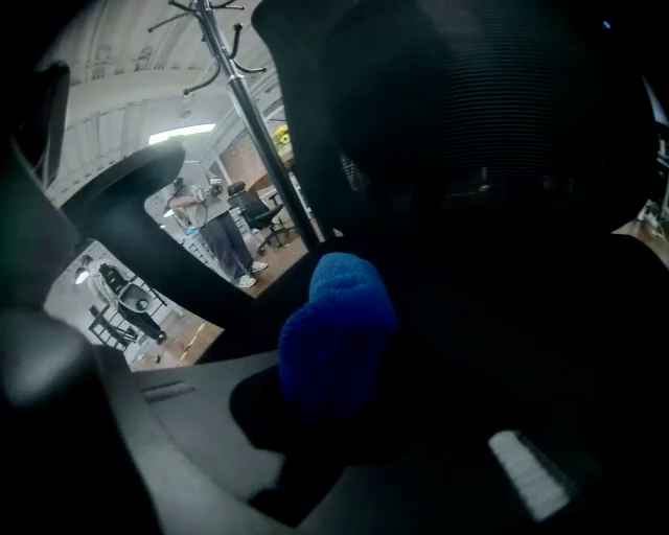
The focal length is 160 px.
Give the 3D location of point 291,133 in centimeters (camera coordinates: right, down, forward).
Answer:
(-5.4, -15.9, 15.2)

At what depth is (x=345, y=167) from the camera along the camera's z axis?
161 millimetres

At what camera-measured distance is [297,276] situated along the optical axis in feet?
0.686

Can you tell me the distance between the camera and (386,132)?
116mm

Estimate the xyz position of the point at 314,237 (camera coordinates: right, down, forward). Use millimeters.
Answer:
(-65, -83, 453)

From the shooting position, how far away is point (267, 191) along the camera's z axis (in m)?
2.397

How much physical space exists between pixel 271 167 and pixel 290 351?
41.0cm

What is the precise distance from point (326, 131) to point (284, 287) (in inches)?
7.52

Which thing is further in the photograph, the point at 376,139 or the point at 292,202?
the point at 292,202

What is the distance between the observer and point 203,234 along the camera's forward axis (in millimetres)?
1179

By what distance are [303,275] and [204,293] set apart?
126mm

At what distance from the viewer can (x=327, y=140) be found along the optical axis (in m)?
0.145

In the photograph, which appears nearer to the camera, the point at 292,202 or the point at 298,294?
the point at 298,294

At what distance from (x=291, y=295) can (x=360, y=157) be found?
0.570ft

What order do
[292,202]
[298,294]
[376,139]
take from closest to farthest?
[376,139], [298,294], [292,202]

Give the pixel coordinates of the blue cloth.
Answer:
(337,313)

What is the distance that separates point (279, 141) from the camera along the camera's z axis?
0.504 m

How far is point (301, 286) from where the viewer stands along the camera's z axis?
0.191 m
